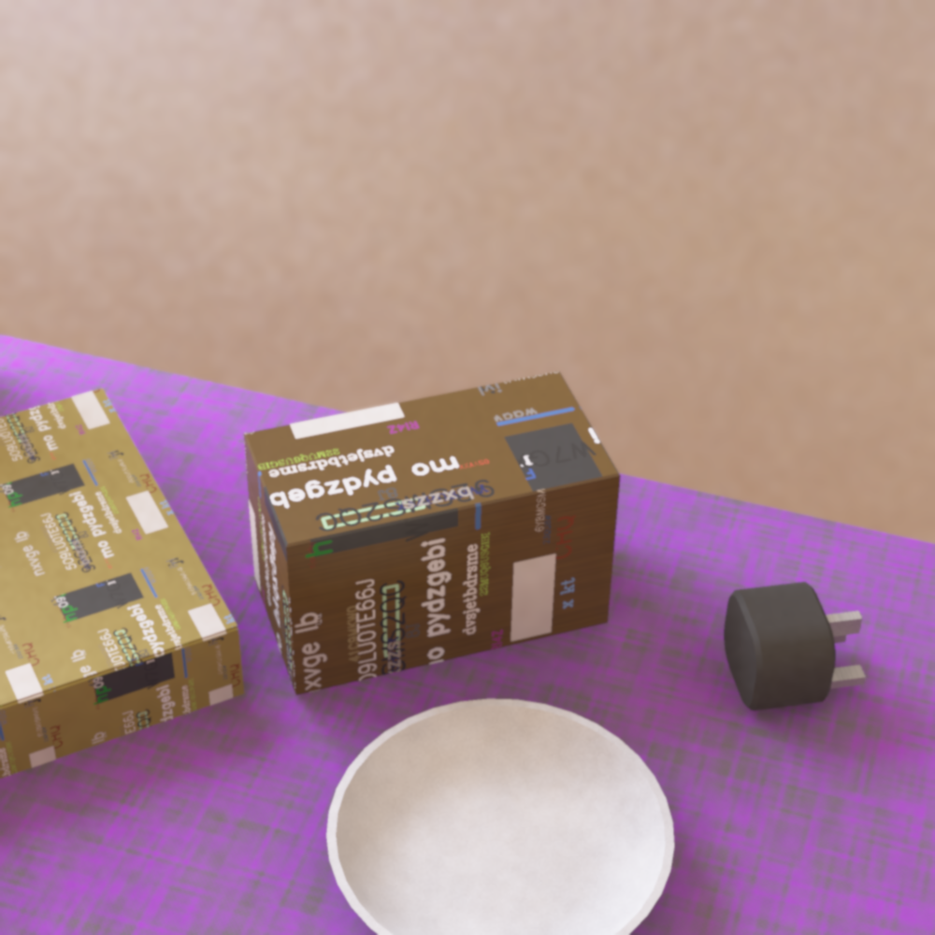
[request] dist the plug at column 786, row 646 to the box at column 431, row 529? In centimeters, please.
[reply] 13.6 centimetres
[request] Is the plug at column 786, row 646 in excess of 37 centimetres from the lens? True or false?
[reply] true
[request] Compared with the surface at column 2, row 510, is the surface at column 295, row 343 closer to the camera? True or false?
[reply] false
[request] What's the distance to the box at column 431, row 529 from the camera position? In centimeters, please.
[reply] 70.3 centimetres
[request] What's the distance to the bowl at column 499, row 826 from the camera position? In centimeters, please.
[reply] 68.8 centimetres
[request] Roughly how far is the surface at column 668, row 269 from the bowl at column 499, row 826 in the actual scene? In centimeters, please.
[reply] 41.1 centimetres
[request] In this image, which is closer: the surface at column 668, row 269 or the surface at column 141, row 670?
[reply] the surface at column 141, row 670
